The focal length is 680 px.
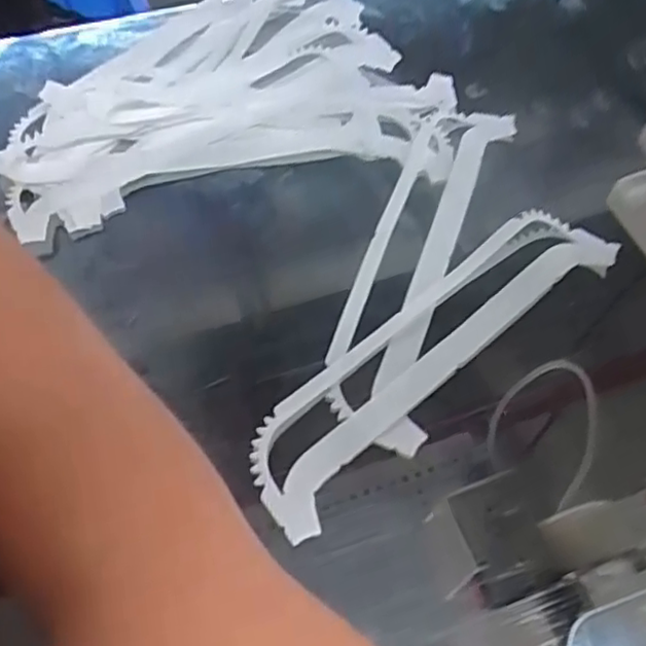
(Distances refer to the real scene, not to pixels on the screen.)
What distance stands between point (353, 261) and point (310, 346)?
0.047 m

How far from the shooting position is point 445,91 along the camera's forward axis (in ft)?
1.199

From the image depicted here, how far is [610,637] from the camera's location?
0.230m

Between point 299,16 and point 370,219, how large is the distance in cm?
14.3

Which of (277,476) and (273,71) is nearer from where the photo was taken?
(277,476)

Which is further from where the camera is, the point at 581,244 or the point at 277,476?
the point at 581,244

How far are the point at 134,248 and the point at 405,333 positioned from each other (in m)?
0.132

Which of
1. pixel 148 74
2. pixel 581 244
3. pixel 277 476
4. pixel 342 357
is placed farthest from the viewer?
pixel 148 74

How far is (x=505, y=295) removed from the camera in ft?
0.977

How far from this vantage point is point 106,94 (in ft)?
1.143

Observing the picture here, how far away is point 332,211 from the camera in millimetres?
324

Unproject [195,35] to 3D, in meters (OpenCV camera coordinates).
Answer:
(-0.073, -0.165, 0.389)

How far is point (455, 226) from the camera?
12.64 inches

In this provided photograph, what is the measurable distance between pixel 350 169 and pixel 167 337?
0.128 meters

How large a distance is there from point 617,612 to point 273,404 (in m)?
0.144

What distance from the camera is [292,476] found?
25.7 cm

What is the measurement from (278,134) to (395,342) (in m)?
0.134

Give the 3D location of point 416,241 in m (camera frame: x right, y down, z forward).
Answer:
(0.044, -0.038, 0.317)

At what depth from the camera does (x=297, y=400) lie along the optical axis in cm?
27.3

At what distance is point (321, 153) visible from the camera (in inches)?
13.64

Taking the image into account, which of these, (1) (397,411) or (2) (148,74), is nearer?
(1) (397,411)

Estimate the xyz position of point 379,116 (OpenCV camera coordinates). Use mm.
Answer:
(29, -107, 352)

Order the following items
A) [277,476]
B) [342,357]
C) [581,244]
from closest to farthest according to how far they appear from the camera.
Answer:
[277,476] → [342,357] → [581,244]
